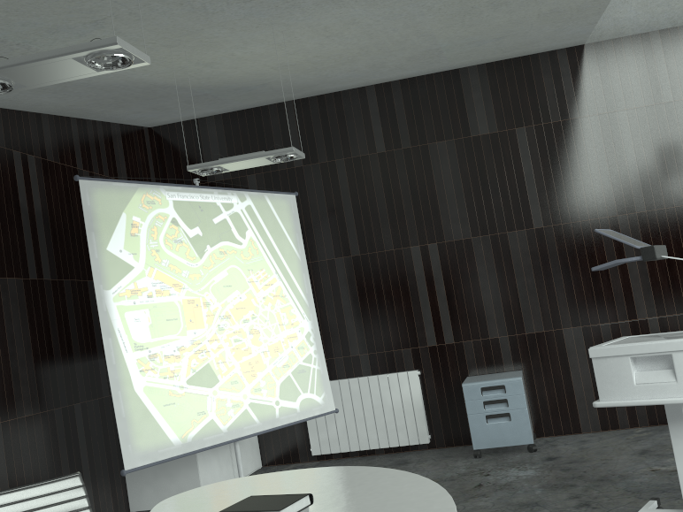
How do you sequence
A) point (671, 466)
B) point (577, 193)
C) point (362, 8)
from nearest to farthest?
point (362, 8) → point (671, 466) → point (577, 193)

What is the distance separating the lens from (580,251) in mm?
6508

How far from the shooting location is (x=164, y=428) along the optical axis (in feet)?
16.3

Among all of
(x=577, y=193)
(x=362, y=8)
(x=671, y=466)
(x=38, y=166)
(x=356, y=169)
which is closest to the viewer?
(x=362, y=8)

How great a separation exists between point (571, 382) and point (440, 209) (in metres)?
1.85

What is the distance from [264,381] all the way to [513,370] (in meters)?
2.20

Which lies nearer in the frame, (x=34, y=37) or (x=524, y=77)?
(x=34, y=37)

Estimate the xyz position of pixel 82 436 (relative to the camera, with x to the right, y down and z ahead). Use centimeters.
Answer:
(-180, 126, 556)

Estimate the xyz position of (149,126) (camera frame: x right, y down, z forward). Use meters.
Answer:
(-1.79, -1.21, 7.41)

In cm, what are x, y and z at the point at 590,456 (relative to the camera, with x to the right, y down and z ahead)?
(179, 144, 556)

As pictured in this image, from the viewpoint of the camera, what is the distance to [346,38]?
16.0ft

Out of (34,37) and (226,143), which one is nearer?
(34,37)

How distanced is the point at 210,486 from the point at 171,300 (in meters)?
2.79

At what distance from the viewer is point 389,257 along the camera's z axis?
689cm

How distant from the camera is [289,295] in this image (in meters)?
6.14

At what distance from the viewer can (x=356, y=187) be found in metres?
7.00

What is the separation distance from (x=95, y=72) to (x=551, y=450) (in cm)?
465

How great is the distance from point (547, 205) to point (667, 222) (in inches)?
38.7

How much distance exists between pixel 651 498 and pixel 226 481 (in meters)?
2.47

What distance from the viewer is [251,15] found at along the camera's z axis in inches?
156

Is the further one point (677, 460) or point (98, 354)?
point (98, 354)

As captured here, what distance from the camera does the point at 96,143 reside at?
6.49 meters

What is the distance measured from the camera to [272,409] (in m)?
5.71
